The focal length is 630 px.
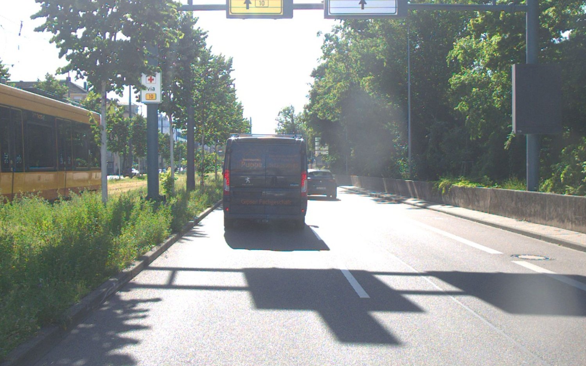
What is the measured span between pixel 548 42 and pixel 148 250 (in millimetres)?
15786

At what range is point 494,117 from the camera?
1025 inches

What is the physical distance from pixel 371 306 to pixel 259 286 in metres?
1.71

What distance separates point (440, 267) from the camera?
9.73 metres

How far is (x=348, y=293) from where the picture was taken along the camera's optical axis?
25.2 feet

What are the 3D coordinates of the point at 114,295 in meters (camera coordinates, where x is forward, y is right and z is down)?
(7.25, -2.06, 1.24)

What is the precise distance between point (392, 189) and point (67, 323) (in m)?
31.7

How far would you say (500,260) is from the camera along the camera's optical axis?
10.7m

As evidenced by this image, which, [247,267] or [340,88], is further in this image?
[340,88]

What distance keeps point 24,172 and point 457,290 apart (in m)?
12.3

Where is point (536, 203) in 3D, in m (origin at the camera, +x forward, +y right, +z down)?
(17.23, 6.53, 0.52)

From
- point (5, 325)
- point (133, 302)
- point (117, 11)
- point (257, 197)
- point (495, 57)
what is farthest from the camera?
point (495, 57)

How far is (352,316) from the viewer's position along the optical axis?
6.59 meters

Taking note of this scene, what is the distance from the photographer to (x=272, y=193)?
47.3 ft

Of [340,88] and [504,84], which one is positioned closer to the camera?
[504,84]

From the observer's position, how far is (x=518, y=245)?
503 inches

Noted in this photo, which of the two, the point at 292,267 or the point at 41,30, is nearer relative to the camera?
the point at 292,267

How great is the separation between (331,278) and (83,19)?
770 centimetres

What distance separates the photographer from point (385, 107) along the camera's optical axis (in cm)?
4540

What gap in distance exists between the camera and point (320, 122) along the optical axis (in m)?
65.0

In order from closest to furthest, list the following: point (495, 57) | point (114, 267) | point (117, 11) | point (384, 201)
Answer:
point (114, 267)
point (117, 11)
point (495, 57)
point (384, 201)

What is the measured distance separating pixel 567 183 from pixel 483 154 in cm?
979

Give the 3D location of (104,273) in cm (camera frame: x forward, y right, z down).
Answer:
(762, -230, 105)
